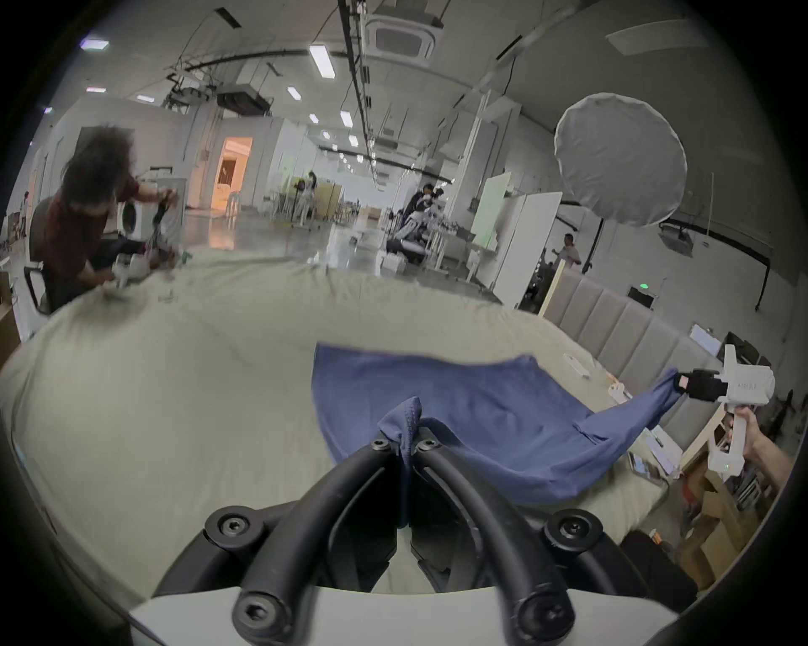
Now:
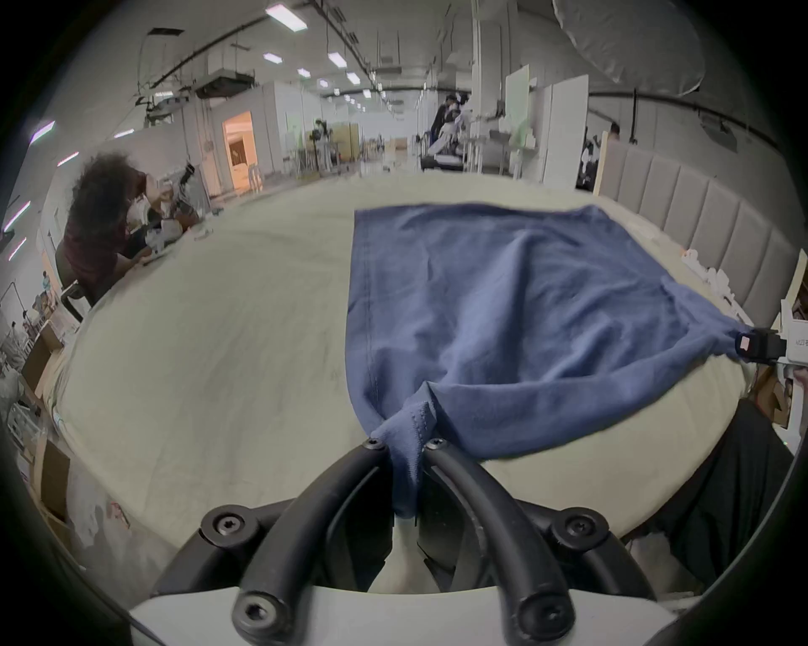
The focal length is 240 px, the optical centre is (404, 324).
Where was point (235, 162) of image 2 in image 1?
[221, 180]
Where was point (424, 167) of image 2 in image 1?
[389, 249]
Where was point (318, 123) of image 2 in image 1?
[309, 176]
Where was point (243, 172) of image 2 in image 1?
[224, 193]
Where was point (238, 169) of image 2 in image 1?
[221, 188]
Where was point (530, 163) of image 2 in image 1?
[487, 264]
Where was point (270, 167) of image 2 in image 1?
[250, 199]
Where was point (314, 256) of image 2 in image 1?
[275, 407]
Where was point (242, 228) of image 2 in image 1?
[206, 315]
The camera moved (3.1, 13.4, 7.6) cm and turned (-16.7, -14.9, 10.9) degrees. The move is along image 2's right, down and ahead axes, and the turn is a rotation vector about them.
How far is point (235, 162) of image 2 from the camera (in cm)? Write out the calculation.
Match in image 1: (221, 180)
Lens distortion: too large to triangulate
Estimated depth ≈ 466.1 cm
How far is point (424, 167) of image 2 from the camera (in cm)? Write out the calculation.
Match in image 1: (389, 249)
Lens distortion: too large to triangulate
Estimated depth ≈ 334.9 cm
